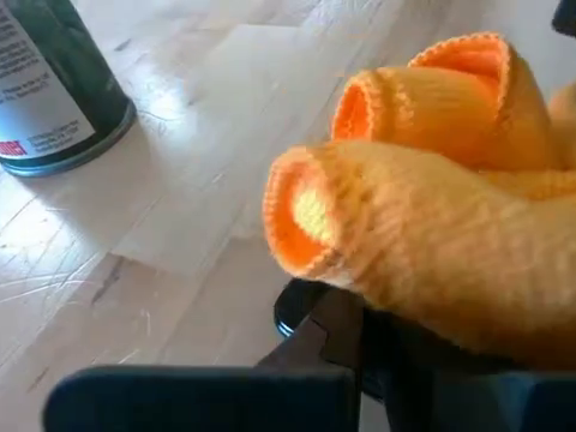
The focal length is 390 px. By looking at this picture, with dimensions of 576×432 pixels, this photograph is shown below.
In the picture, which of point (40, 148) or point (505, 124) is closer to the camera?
point (505, 124)

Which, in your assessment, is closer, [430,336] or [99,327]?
[430,336]

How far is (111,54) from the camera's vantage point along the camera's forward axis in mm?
261

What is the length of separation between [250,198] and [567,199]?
0.110m

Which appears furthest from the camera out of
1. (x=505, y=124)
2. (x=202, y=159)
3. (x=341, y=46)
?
(x=341, y=46)

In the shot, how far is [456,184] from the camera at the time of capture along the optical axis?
0.069 meters

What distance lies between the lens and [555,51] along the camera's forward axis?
0.180 metres

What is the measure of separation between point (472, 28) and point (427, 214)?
7.47 inches

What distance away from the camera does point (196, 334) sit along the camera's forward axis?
0.125m

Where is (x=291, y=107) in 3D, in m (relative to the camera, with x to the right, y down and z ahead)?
(0.002, -0.053, 0.190)

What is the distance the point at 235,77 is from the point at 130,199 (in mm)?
90

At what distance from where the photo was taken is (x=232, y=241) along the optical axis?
0.146m

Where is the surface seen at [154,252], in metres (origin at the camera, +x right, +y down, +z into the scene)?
(-0.049, 0.014, 0.150)

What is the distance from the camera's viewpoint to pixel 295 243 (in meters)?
0.086

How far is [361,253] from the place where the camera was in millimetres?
69

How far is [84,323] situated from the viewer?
0.448ft

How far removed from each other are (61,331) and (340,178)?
11.5 cm
